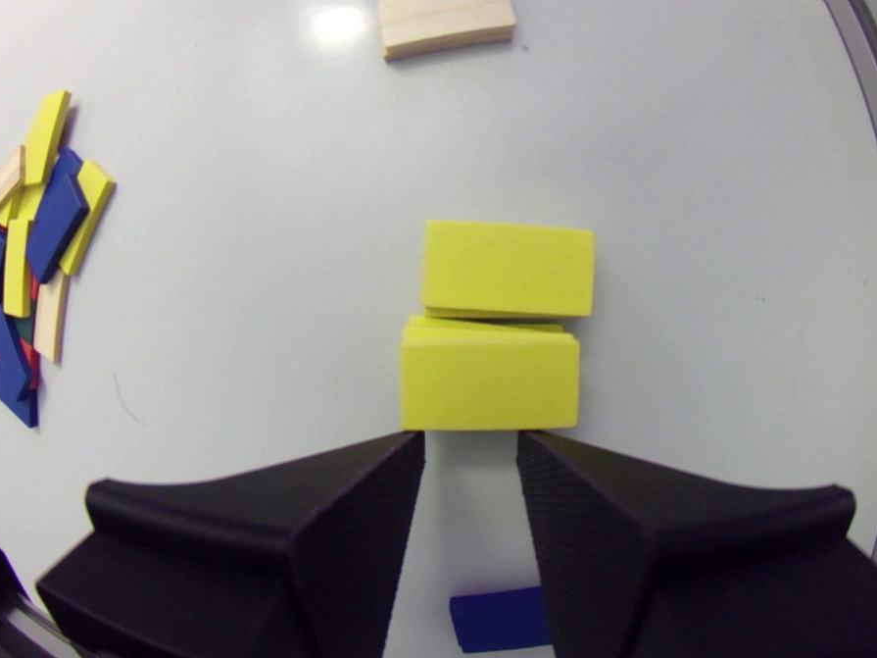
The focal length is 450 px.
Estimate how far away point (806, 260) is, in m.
0.120
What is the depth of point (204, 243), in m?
0.123
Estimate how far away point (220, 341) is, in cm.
12.5
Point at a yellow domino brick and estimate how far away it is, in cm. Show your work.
Position in the image: (502, 271)
Endpoints: (423, 267), (592, 275)
Apparent size = sqrt((592 - 423)^2 + (275 - 267)^2) = 169 px
True size ≈ 4.1 cm
Depth = focal length * true size / apparent size = 450 * 4.1 / 169 = 10.9 cm
